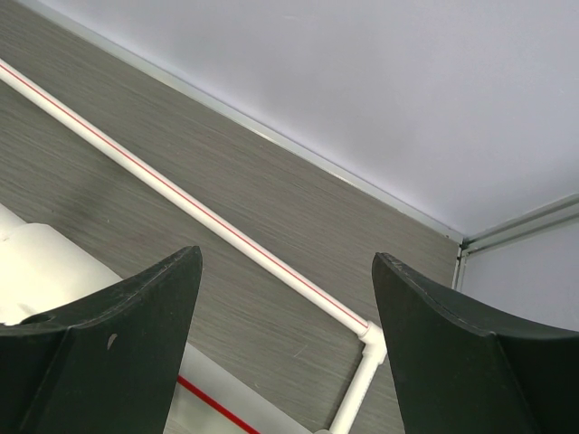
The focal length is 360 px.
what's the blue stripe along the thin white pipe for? The stripe is red, not blue; its purpose isn't shown.
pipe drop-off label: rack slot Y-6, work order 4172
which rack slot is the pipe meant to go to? Slot Y-6
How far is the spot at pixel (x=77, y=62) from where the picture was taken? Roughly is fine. 59 centimeters
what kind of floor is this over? It's a grey-brown floor with a wood-grain look, bordered by pale panel walls.
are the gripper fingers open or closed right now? They're open, with a clear gap between them.
